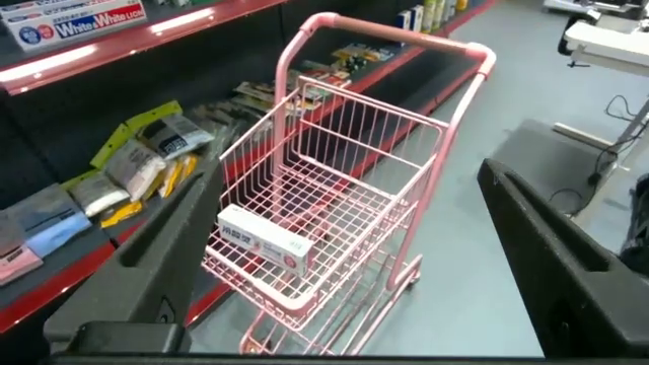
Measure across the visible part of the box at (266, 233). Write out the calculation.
True size ≈ 6.5 cm
Endpoints: (257, 254), (272, 222)
Apparent size = √((272 − 257)² + (254 − 222)²) = 35 px
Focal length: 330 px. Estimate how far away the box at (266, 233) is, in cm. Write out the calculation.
Distance from the camera = focal length × true size ÷ apparent size = 330 × 6.5 ÷ 35 = 61.3 cm
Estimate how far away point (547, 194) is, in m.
1.556
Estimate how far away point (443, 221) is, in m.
1.466
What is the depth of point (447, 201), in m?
1.544
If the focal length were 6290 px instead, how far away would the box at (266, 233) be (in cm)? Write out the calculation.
Distance from the camera = focal length × true size ÷ apparent size = 6290 × 6.5 ÷ 35 = 1168.1 cm
